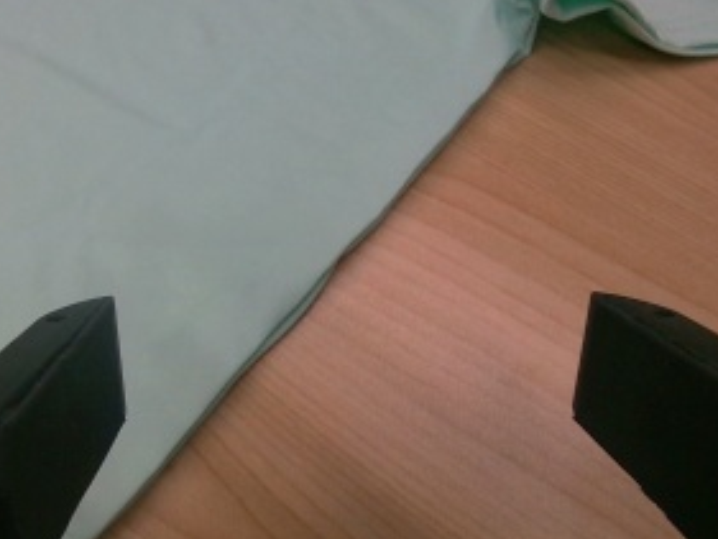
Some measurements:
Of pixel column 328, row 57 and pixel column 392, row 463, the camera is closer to pixel column 392, row 463.
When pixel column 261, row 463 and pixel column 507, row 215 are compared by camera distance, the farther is pixel column 507, row 215.
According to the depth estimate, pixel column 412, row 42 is 22 cm from the camera.
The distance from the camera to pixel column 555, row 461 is 15 cm.
